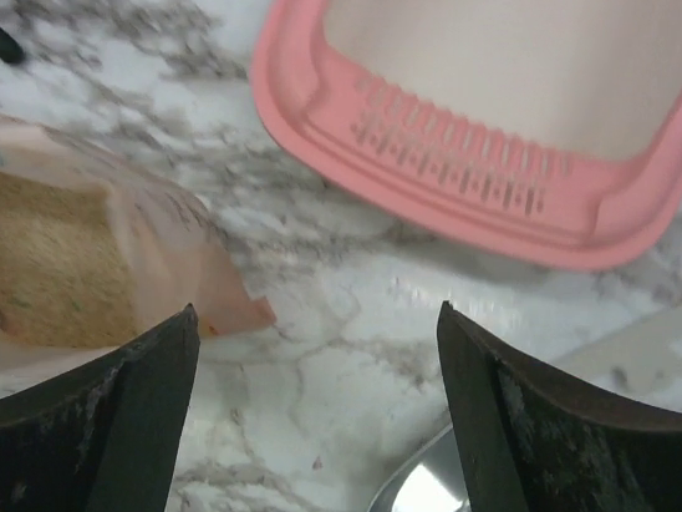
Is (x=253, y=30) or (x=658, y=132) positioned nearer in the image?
(x=658, y=132)

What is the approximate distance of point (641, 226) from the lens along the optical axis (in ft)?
0.92

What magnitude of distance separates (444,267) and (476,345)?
0.27 m

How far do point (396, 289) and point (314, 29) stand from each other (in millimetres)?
190

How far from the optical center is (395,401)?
0.36 m

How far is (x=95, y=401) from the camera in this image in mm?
86

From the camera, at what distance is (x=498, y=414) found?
0.314 ft

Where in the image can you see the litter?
(23,244)

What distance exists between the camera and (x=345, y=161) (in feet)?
0.95

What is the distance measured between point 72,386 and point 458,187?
0.24m

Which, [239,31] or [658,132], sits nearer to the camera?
[658,132]

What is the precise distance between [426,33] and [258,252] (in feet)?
0.73

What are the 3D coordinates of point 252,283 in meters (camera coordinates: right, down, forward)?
(-0.068, 0.021, 0.372)

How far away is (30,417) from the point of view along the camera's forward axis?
0.07m

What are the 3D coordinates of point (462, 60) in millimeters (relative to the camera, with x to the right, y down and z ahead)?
(98, -158, 395)

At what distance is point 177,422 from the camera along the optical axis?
0.422 feet

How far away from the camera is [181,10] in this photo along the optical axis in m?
0.40
